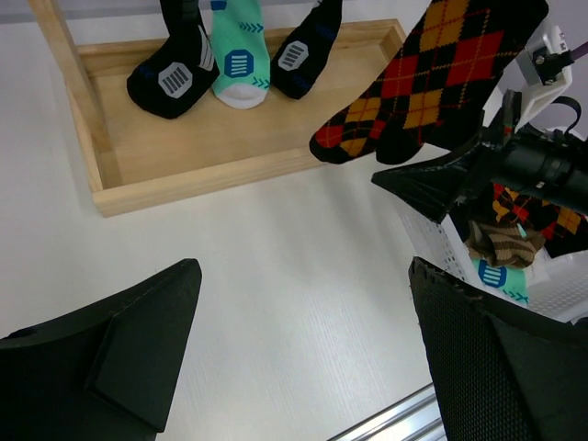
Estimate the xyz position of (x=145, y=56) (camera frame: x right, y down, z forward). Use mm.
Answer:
(-226, -243, 525)

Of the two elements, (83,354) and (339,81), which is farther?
(339,81)

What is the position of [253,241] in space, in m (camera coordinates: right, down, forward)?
(-0.064, 0.028, 0.508)

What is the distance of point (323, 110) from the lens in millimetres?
612

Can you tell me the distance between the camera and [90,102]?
1.310 feet

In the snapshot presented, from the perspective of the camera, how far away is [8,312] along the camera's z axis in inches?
16.01

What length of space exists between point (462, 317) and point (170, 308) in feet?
0.295

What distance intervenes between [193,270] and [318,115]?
0.510 m

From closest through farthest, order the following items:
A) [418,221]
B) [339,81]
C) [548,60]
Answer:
[548,60] < [418,221] < [339,81]

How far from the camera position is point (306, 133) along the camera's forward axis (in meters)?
0.587

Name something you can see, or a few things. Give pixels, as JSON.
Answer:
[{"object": "argyle sock", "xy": [432, 83]}]

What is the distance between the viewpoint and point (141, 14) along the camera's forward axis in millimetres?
598

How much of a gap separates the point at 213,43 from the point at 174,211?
0.872 feet

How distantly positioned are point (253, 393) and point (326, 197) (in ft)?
0.970

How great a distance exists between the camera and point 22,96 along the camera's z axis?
0.495 meters

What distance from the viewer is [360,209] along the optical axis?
569 millimetres

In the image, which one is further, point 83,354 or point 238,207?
point 238,207

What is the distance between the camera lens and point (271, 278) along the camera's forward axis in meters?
0.496
